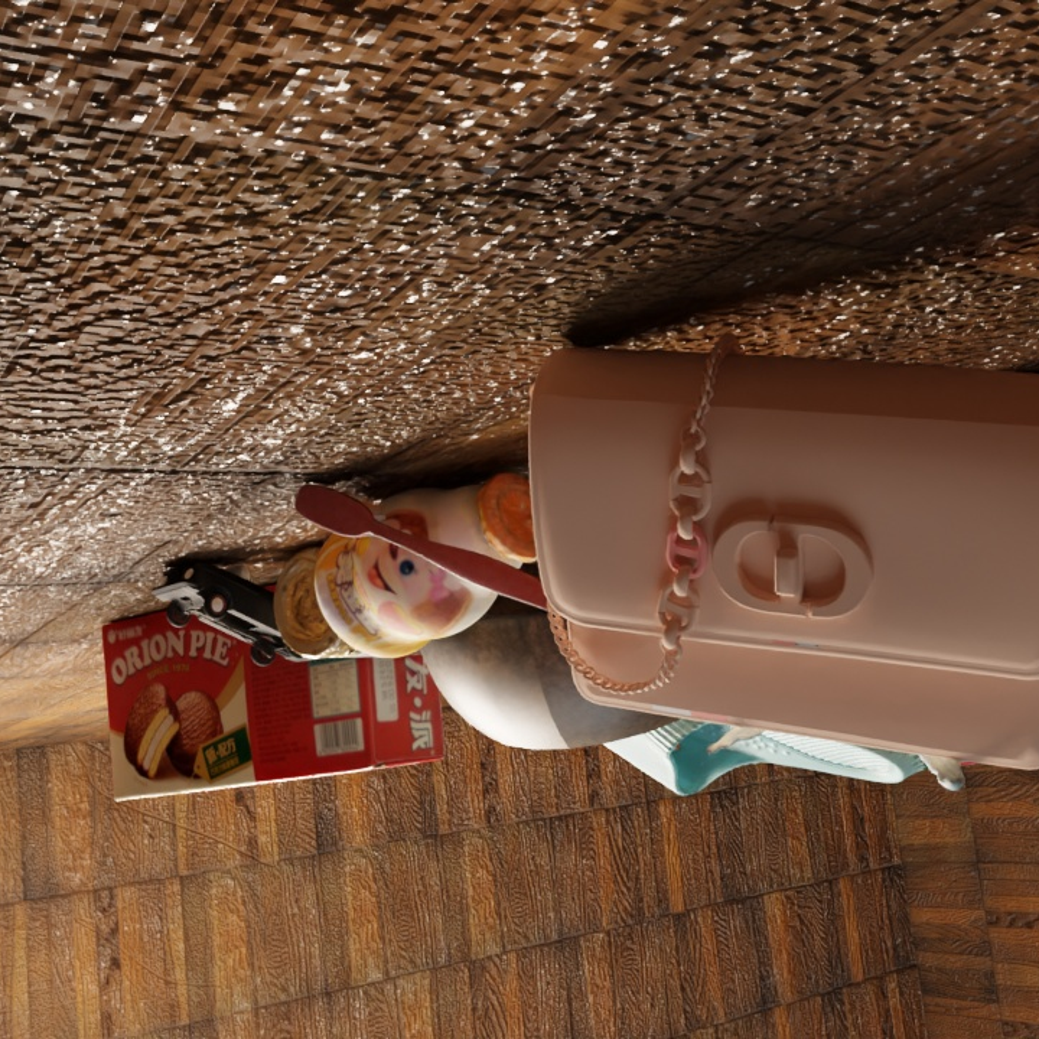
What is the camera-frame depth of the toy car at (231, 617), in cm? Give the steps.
Edge pixels: (156, 589), (308, 659)
Physical span parallel to the image plane ≈ 8.7 cm
Span in the image = √((308 - 156)² + (659 - 589)²) = 167 px
Focal length ≈ 1320 px
Depth = focal length · physical span / span in the image = 1320 · 8.7 / 167 = 68.8 cm
